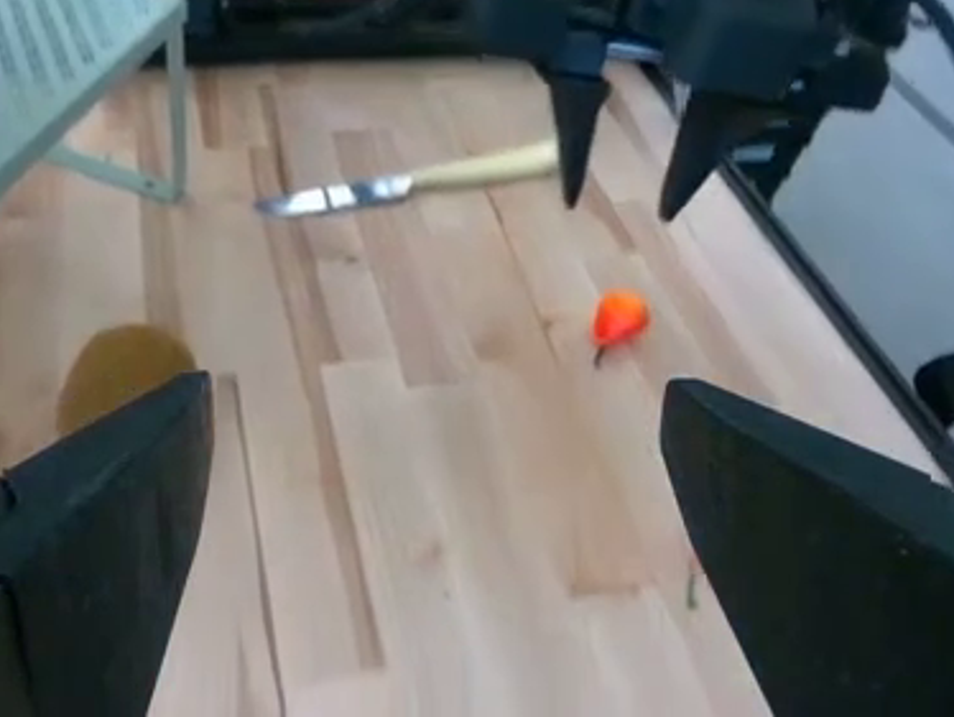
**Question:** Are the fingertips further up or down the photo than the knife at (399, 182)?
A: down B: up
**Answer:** A

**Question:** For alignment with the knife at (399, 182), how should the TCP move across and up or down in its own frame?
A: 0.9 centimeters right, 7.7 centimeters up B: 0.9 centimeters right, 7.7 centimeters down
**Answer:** B

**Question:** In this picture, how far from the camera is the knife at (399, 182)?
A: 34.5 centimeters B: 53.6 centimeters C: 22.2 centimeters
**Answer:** B

